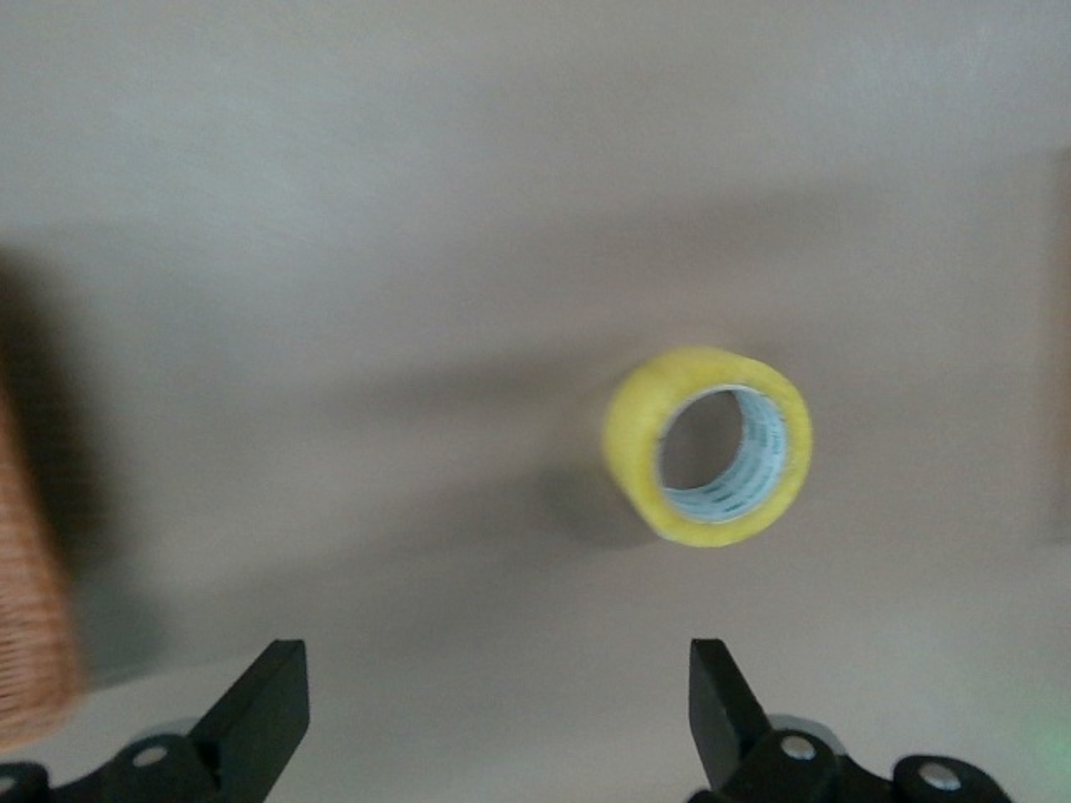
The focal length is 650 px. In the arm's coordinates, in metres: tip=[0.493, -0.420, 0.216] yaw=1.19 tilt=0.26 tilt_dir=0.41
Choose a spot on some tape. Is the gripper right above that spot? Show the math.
Tape: at (630, 449)
Going straight down, the gripper lands at: (452, 421)
Gap right in the picture ≈ 0.095 m
Gap up in the picture ≈ -0.013 m
Picture right, in the arm's axes = (cos(yaw), sin(yaw)) = (cos(1.19), sin(1.19)) = (0.372, 0.928)
Picture up, in the arm's axes = (-sin(yaw), cos(yaw)) = (-0.928, 0.372)
Move = gap right * picture right + gap up * picture up = 0.095 * (0.372, 0.928) + (-0.013) * (-0.928, 0.372) = (0.047, 0.083) m
New position = tip + move = (0.493, -0.420) + (0.047, 0.083) = (0.540, -0.337) m
Distance to move = sqrt(0.047^2 + 0.083^2) = 0.095 m
Lined up (within 0.02 m)? 0.095 >= 0.02, so no
